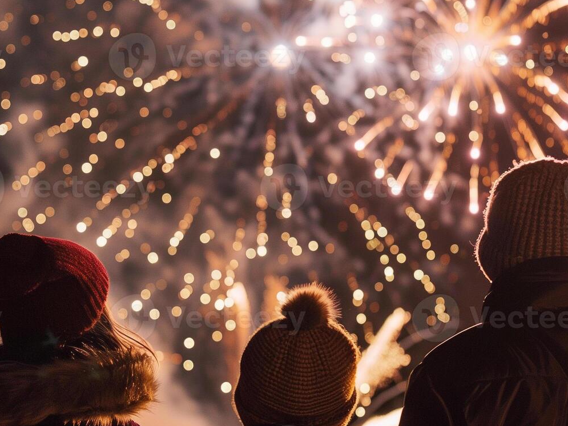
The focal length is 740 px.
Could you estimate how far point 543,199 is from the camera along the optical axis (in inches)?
92.6

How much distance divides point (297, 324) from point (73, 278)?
818mm

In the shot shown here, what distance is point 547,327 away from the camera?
7.30 feet

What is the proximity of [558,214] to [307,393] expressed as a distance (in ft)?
3.33

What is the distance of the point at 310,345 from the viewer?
8.65ft

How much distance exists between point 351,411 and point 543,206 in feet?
3.29

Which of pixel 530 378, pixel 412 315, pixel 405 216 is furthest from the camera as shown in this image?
pixel 412 315

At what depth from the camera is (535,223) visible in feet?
7.67

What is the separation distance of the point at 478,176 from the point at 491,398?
8068mm

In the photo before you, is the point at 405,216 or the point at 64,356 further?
the point at 405,216

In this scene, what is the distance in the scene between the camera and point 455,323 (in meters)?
17.2

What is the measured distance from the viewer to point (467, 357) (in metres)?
2.25

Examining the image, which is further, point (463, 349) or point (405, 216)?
point (405, 216)

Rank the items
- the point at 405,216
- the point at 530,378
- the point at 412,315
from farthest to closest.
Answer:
the point at 412,315 > the point at 405,216 > the point at 530,378

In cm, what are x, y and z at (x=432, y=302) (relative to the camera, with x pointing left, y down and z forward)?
(-367, 223, 1864)

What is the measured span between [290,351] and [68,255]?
84 cm

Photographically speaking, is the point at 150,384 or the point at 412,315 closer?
the point at 150,384

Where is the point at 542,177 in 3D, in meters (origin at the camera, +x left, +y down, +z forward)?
(-0.82, -0.11, 2.39)

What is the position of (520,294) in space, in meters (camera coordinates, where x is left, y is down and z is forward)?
(-0.69, 0.24, 2.22)

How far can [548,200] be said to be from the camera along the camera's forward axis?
2345 mm

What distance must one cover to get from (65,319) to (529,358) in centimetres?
144

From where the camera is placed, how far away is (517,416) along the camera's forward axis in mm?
2196

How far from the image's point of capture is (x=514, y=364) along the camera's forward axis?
2.20 meters
